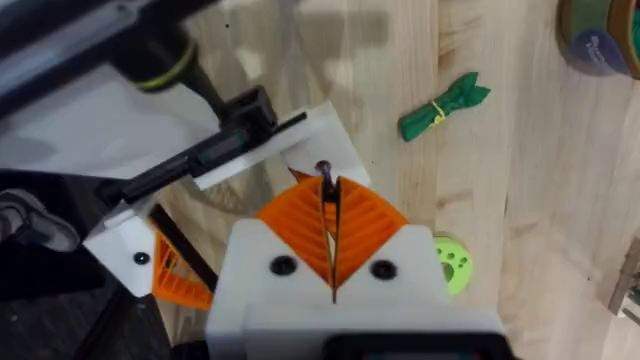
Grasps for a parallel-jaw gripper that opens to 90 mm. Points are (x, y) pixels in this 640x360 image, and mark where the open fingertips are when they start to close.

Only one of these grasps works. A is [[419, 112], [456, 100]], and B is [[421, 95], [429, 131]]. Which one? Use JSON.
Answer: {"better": "B", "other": "too_narrow"}

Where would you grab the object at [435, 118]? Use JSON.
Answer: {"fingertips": [[428, 90], [446, 121]]}

